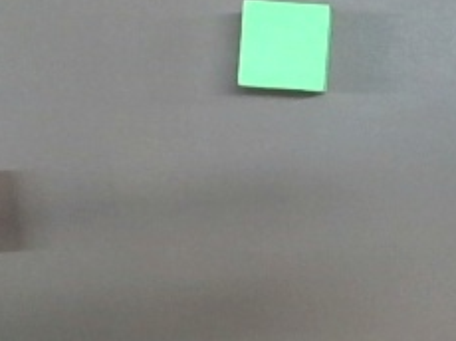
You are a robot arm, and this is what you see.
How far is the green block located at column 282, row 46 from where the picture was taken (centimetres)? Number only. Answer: 53.9
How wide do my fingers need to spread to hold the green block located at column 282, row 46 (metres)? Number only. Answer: 0.064
